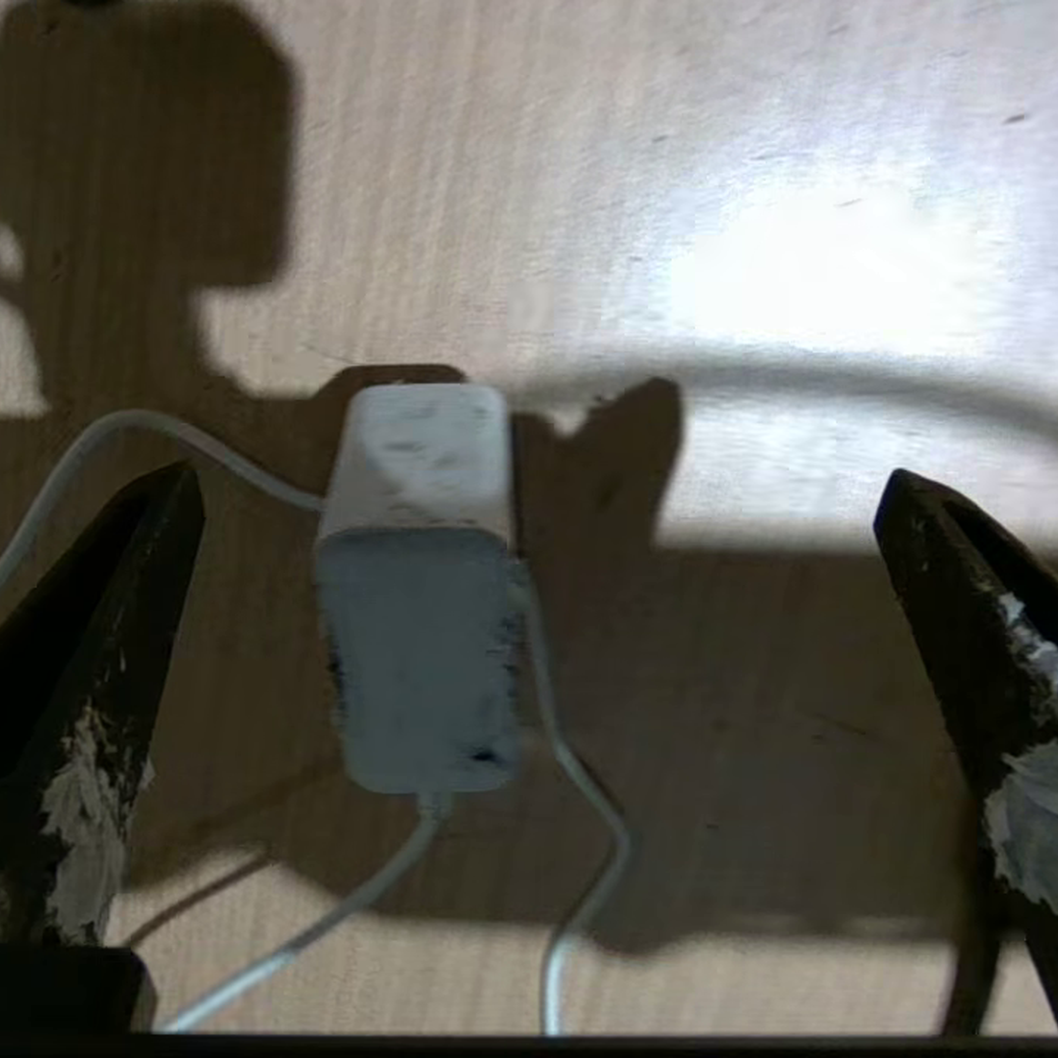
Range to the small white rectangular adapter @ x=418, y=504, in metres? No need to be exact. 0.14 metres
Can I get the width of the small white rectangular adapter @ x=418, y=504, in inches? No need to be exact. 1 inch
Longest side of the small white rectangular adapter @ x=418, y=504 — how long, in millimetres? 68 millimetres
